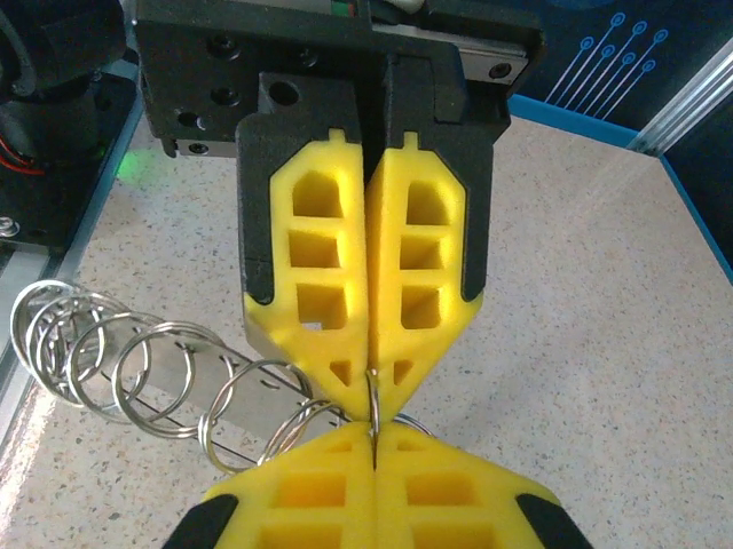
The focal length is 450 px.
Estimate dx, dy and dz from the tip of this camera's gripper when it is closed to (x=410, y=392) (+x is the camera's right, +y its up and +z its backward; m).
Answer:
(0.008, 0.009, -0.008)

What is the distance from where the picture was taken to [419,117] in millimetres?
98

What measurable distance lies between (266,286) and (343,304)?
0.056 feet

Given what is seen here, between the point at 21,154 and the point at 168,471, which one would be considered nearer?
the point at 168,471

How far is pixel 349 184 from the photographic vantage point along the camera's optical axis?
9.5 centimetres

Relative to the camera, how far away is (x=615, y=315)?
460mm

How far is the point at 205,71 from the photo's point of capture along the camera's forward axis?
0.324 ft

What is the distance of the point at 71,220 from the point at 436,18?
1.026ft

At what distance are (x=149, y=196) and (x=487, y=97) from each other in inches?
12.32

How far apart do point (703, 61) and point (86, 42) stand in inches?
30.74

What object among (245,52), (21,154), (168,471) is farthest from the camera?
(21,154)

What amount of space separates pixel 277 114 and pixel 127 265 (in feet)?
0.914

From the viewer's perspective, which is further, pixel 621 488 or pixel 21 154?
pixel 621 488

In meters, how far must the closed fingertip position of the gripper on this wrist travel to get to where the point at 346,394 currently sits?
0.012

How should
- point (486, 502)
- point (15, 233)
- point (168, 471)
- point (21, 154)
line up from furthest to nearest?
1. point (21, 154)
2. point (15, 233)
3. point (168, 471)
4. point (486, 502)

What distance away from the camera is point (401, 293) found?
9.8 centimetres

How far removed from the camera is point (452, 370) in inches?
14.20

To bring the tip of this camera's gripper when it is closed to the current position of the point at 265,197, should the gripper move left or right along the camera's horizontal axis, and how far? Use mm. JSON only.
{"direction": "left", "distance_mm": 22}

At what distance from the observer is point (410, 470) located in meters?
0.070

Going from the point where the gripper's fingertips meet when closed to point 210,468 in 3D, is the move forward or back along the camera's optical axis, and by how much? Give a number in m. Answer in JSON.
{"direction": "forward", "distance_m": 0.175}

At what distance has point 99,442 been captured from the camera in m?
0.257

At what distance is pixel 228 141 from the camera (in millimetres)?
125

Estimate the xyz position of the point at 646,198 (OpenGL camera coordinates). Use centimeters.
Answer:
(38.6, 11.2, -61.6)

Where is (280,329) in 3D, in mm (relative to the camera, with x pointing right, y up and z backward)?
(-18, -10, -92)

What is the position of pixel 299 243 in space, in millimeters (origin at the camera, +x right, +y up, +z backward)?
(-14, 8, -95)

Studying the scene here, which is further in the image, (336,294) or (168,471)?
(168,471)
